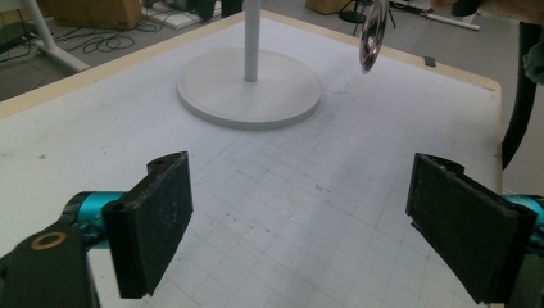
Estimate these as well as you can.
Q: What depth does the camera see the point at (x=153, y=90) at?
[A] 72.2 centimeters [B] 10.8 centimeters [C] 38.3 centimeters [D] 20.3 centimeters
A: [C]
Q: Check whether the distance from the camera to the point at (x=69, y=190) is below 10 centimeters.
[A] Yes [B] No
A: [B]
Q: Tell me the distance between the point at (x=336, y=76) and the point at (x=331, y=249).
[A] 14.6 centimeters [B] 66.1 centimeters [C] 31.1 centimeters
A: [C]
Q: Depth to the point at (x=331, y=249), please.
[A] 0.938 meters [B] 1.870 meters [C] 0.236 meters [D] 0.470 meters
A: [C]
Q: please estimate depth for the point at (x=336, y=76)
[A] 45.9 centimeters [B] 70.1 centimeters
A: [A]
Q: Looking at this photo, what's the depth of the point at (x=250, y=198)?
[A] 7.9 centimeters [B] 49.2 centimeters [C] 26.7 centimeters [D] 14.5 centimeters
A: [C]
